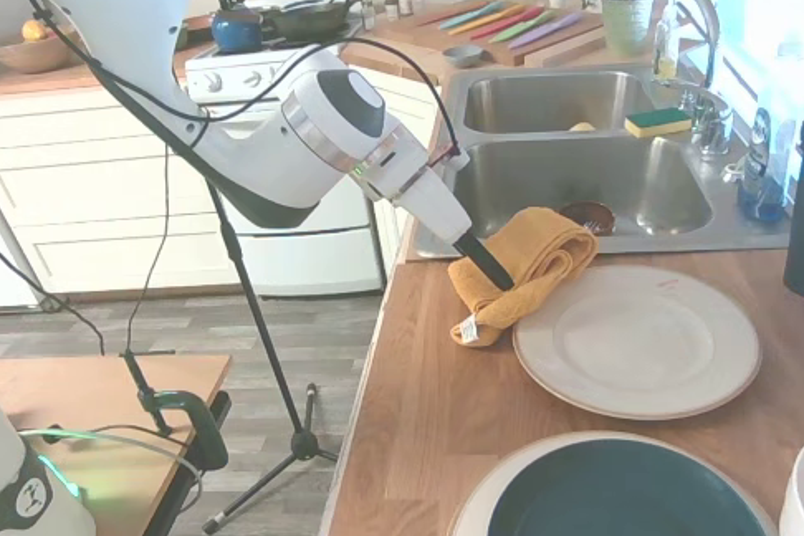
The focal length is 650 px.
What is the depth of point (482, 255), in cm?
74.2
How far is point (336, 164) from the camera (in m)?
0.636
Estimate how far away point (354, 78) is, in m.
0.645
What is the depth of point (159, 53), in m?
0.522
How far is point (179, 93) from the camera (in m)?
0.585
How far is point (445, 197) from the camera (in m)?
0.679
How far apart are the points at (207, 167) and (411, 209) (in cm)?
20.4
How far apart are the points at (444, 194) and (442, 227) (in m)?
0.035
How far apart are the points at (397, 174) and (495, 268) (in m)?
0.165
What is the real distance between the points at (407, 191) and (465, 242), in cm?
9.5
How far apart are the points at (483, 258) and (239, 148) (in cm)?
29.1
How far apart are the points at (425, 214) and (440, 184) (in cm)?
3.5
